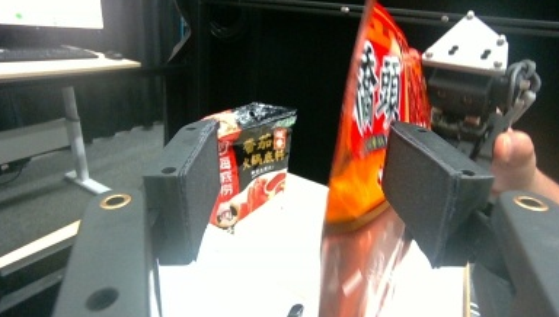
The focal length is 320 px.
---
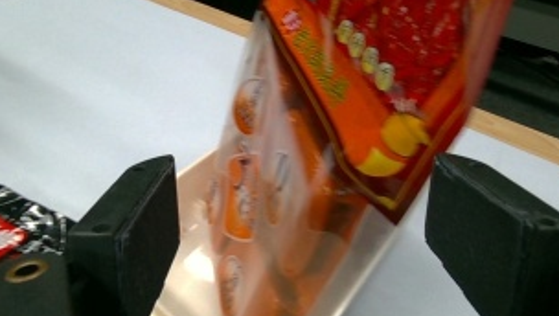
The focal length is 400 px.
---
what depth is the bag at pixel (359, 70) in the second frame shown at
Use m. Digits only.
0.14
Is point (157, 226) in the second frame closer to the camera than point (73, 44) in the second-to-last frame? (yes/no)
Yes.
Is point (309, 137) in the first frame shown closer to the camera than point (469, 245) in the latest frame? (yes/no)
No.
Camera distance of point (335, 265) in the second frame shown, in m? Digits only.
0.16
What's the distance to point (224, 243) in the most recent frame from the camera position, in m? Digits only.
0.24
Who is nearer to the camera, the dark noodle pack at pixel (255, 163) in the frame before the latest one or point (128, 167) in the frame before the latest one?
dark noodle pack at pixel (255, 163) in the frame before the latest one
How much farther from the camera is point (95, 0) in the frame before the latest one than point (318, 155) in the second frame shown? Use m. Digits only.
1.36
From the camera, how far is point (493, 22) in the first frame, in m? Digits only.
0.91
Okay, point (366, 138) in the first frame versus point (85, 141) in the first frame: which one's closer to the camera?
point (366, 138) in the first frame
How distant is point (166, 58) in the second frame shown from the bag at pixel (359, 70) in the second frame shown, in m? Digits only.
0.40
